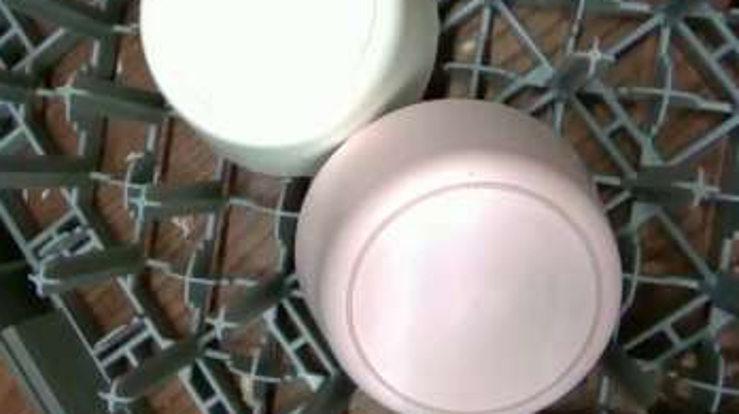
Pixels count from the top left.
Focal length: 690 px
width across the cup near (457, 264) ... 10 cm
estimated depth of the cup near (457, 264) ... 22 cm
